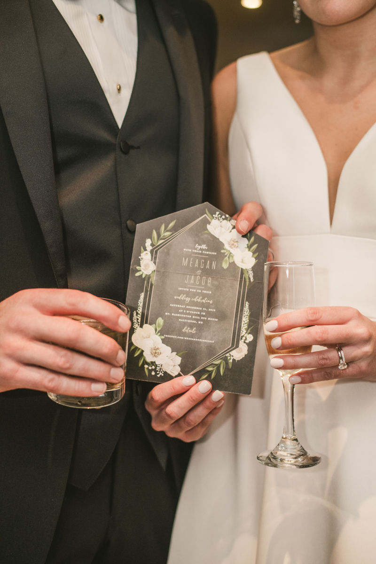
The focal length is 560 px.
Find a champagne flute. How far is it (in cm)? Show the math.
Position in the image: (277, 302)
Endpoints: (285, 262), (287, 467)
Size in pixels = sqrt((287 - 285)**2 + (467 - 262)**2) = 205 px
Real size ~ 19.6 cm
Depth = focal length * real size / size in pixels = 560 * 19.6 / 205 = 53.5 cm
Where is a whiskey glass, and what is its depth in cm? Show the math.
Position in the image: (112, 388)
Endpoints: (87, 408), (118, 302)
Size in pixels = sqrt((118 - 87)**2 + (408 - 302)**2) = 110 px
Real size ~ 9.8 cm
Depth = focal length * real size / size in pixels = 560 * 9.8 / 110 = 49.9 cm
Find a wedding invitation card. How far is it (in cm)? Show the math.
Position in the image: (195, 300)
Endpoints: (195, 207), (195, 378)
Size in pixels = 378 - 207 = 171 px
Real size ~ 17.0 cm
Depth = focal length * real size / size in pixels = 560 * 17.0 / 171 = 55.7 cm
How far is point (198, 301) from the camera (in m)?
0.552
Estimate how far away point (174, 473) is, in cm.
67.6
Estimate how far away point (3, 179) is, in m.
0.542
